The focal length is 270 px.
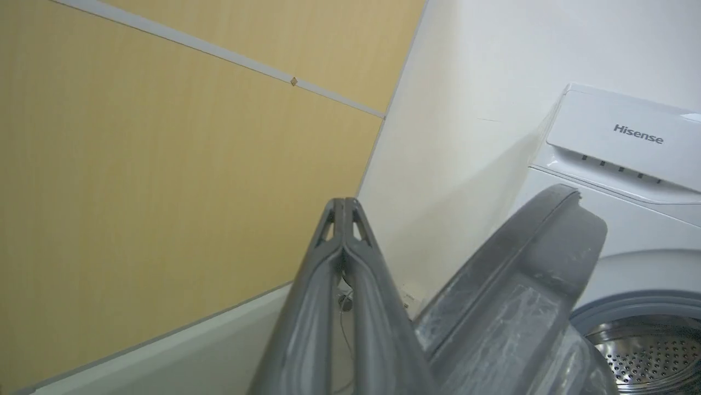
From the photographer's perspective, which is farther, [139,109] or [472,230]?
[472,230]

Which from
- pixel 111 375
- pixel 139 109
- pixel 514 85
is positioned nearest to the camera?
pixel 139 109

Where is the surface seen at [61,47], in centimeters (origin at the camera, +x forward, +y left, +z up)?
(32.2, 37.1, 18.5)

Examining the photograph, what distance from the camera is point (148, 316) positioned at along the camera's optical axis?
60.5cm

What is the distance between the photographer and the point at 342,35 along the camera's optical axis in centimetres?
71.8

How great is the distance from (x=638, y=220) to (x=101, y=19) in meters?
0.770

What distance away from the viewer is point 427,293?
1046 mm

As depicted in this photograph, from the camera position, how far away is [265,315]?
951 mm

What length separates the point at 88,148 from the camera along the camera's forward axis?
393mm

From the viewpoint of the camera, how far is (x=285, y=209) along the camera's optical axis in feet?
2.738

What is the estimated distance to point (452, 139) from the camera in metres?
0.991

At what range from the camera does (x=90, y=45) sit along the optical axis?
1.129 feet

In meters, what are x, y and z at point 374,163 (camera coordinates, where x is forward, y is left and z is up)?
(1.160, -0.116, 0.114)

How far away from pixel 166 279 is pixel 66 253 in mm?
211

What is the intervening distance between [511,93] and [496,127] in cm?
11.7

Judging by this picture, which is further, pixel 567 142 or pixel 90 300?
pixel 90 300

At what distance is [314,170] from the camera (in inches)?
34.18

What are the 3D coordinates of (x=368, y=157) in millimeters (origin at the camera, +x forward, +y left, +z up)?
(1117, -84, 135)

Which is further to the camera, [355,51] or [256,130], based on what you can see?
[355,51]

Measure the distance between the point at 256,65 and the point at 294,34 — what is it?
12.2cm

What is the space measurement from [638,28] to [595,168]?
28.35 inches

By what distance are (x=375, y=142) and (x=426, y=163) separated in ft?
0.749

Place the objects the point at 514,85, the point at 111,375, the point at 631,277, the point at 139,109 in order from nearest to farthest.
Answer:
the point at 631,277
the point at 139,109
the point at 111,375
the point at 514,85
